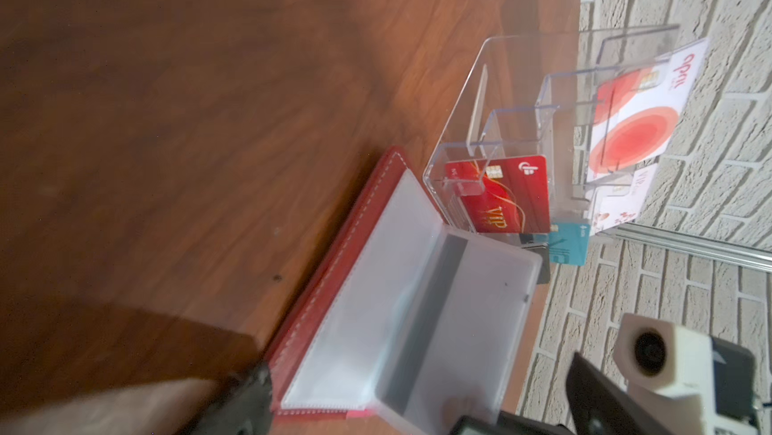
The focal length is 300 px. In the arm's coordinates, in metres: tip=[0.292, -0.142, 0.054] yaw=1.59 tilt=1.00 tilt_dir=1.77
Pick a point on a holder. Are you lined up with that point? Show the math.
Holder: at (336, 276)
Where the gripper would land, going straight down: (334, 329)
Gap right in the image: about 0.003 m
Gap up in the image: about 0.019 m
Image right, in the arm's axes = (cos(yaw), sin(yaw)) = (cos(1.59), sin(1.59)) = (-0.019, 1.000)
Image up, in the arm's axes = (-sin(yaw), cos(yaw)) = (-1.000, -0.019)
Move = gap right * image right + gap up * image up = 0.003 * (-0.019, 1.000) + 0.019 * (-1.000, -0.019) = (-0.019, 0.003) m
New position = tip + move = (0.292, -0.142) + (-0.019, 0.003) = (0.273, -0.139) m
Distance to move = sqrt((-0.019)^2 + 0.003^2) = 0.019 m
Lined up (within 0.02 m)? 0.019 < 0.02, so yes
